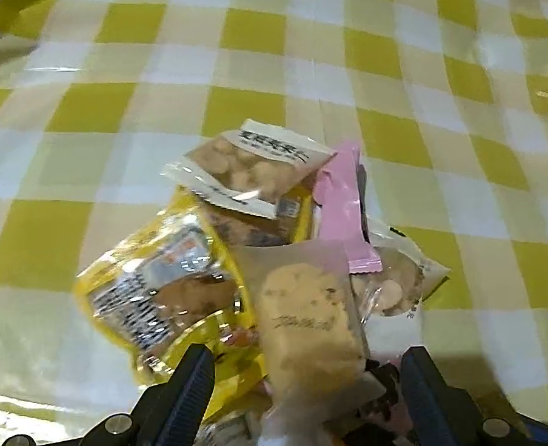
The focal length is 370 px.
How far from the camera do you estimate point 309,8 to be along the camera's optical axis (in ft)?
1.052

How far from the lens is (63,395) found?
136 millimetres

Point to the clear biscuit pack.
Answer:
[307,321]

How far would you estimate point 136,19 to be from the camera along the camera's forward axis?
0.936 ft

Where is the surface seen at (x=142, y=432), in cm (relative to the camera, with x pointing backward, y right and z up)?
(-7.2, -3.1, -4.7)

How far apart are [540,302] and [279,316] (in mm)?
200

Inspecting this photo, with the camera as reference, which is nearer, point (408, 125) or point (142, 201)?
point (142, 201)

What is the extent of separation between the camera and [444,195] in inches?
9.67

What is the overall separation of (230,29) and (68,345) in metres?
0.277

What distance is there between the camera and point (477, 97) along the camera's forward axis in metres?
0.326

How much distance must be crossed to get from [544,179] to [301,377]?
1.030 ft

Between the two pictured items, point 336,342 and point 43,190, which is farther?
point 43,190

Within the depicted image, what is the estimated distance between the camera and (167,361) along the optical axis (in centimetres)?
14.0

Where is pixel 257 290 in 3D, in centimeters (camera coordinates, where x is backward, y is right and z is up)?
(-14.7, -0.7, -2.7)

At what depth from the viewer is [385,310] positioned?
168 mm

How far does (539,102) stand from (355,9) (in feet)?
0.751

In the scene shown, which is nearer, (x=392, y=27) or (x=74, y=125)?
(x=74, y=125)

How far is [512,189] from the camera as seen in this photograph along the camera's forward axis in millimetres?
270
